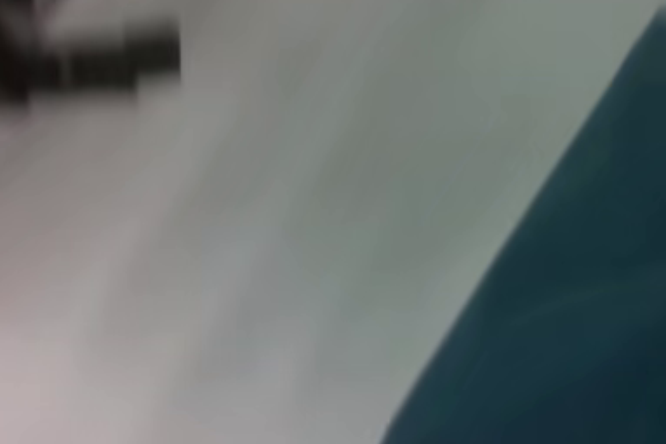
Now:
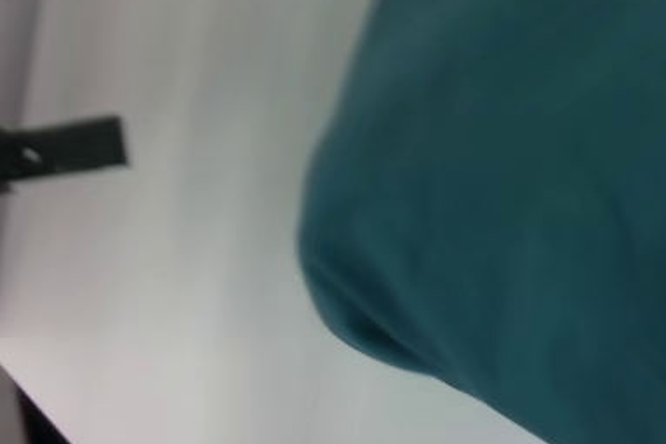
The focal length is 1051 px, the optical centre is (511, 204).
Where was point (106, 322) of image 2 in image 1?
[27, 370]
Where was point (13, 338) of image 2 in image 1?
out of view
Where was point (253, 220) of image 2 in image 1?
[255, 348]
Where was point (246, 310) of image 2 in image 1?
out of view
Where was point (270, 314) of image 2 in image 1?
out of view
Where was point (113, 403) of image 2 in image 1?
out of view
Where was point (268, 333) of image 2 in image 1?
out of view
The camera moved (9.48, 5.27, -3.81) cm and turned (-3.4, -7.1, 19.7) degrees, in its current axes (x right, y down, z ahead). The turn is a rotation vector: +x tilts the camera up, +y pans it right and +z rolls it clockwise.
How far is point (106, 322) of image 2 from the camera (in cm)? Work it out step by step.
In image 1: (27, 370)
Lens distortion: small
Without the rotation = (27, 370) rotated by (3.4, 7.1, -19.7) degrees = (247, 425)
Parallax in x = 247 - 106 = 141 px
Pixels from centre = 247 - 511 = -264 px
Depth = (focal length · move right - pixels from centre · move ahead) / parallax = (1051 · 9.48 - (-264) · (-3.81)) / 141 = (9963.48 - 1005.84) / 141 = 8957.64 / 141 = 63.5 cm
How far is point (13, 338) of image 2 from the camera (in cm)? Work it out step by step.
In image 1: out of view, so can't triangulate
Depth ≈ 75.2 cm
